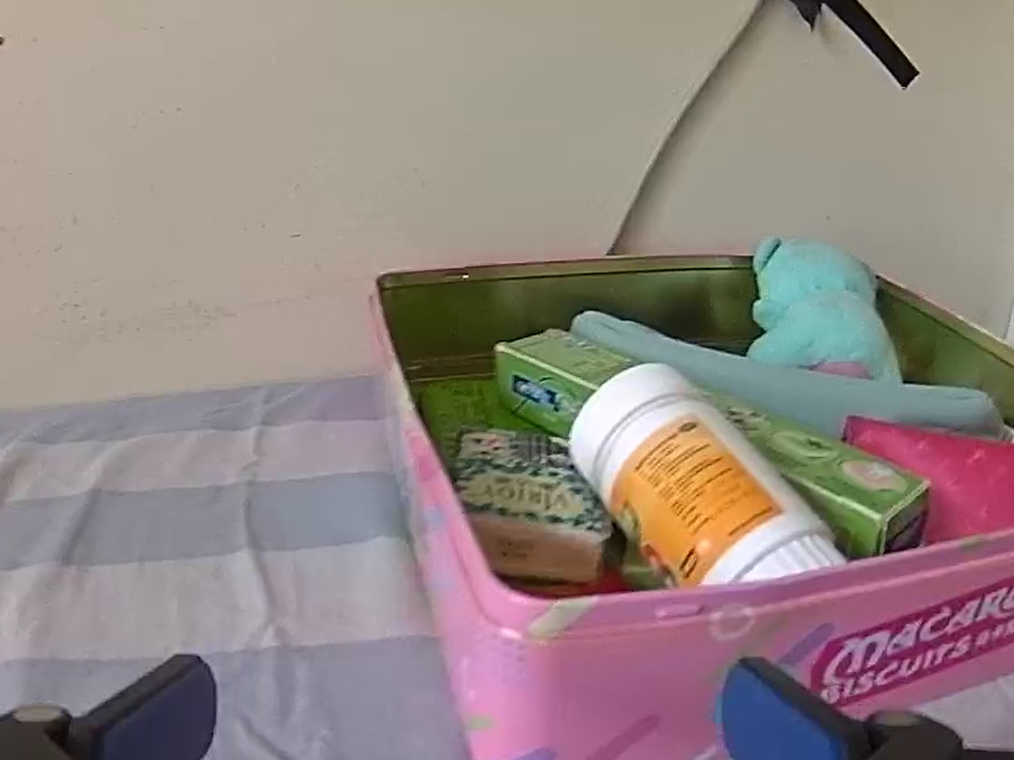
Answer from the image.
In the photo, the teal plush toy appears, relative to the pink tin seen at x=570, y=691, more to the right.
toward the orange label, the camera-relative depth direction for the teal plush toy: closer
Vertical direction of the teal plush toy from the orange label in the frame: up
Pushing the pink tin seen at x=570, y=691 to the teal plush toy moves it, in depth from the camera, farther
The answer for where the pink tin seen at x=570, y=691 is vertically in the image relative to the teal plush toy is down.
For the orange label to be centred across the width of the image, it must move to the left.
